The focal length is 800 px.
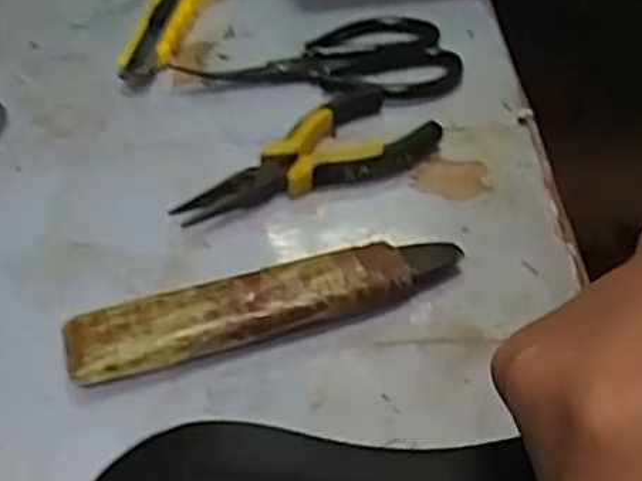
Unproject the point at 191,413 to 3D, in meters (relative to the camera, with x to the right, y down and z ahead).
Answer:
(-0.055, 0.074, 0.339)

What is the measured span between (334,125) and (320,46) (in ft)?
0.313

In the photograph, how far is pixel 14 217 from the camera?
1.457ft

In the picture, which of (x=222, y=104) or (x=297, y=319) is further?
(x=222, y=104)

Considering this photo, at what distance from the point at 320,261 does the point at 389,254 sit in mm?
35

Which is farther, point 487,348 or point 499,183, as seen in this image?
point 499,183

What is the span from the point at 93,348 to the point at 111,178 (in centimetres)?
14.8

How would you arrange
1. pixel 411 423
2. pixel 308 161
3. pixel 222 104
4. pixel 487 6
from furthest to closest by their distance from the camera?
pixel 487 6 > pixel 222 104 > pixel 308 161 > pixel 411 423

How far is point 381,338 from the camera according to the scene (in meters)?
0.365

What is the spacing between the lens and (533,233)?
0.425 meters

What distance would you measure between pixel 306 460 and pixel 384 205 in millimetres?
217

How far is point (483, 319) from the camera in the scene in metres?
0.374

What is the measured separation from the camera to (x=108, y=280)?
39.8cm

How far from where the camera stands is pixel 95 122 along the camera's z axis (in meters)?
0.512

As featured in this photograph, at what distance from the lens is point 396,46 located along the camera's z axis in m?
0.561

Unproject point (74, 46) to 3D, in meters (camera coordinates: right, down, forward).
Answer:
(-0.185, -0.145, 0.602)

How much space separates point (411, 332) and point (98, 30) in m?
0.391

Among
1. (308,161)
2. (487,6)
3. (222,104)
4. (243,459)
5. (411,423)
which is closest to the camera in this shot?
(243,459)

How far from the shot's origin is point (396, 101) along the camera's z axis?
51.5 cm

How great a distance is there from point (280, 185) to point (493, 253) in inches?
4.74

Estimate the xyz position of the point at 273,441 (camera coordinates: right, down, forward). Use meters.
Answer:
(-0.015, 0.065, 0.258)

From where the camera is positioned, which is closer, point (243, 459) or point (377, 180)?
point (243, 459)

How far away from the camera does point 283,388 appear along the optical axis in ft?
1.137
